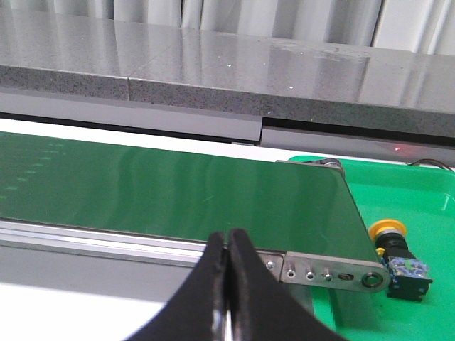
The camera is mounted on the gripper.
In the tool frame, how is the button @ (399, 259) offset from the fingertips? right 0.159 m / down 0.130 m / forward 0.181 m
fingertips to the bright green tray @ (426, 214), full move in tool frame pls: right 0.254 m / down 0.150 m / forward 0.305 m
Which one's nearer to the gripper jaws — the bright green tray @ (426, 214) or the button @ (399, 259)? button
